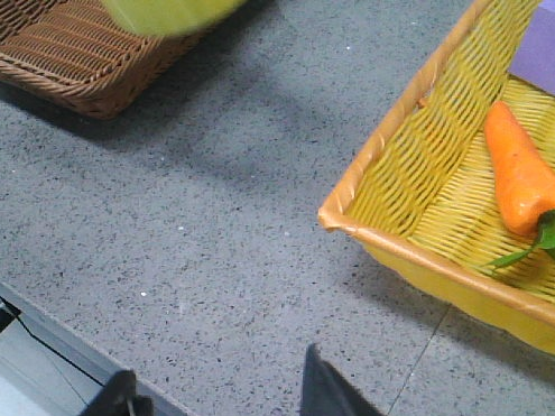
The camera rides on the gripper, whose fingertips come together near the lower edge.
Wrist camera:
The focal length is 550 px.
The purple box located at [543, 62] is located forty-four centimetres from the end effector's fingertips.
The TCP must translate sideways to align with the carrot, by nineteen centimetres to the right.
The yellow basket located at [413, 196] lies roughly twenty-nine centimetres from the fingertips.
